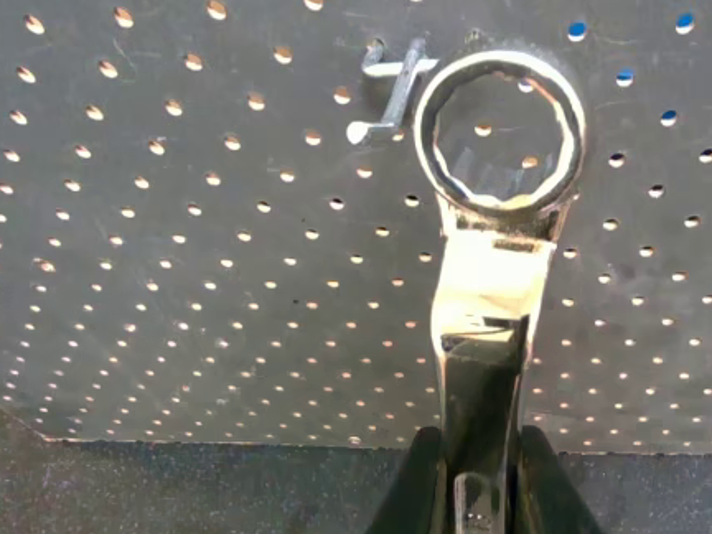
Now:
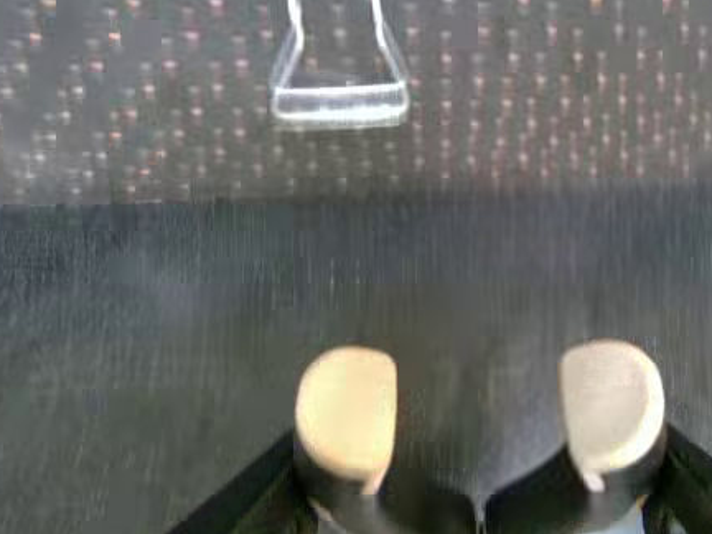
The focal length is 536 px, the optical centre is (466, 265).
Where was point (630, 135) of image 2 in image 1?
out of view
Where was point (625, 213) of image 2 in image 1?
out of view
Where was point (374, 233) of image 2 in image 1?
out of view
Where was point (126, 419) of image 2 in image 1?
out of view
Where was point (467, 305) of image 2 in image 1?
out of view
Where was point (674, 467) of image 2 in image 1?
on the gripper
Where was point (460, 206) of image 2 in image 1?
out of view
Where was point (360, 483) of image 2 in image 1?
moved
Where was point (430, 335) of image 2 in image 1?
out of view
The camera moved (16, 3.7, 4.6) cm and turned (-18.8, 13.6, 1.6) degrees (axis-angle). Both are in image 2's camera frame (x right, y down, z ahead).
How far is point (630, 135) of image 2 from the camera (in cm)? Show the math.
Same point in image 1: out of view, so can't triangulate
Depth ≈ 26.5 cm
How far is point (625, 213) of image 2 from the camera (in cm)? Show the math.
Same point in image 1: out of view, so can't triangulate
Depth ≈ 29.3 cm
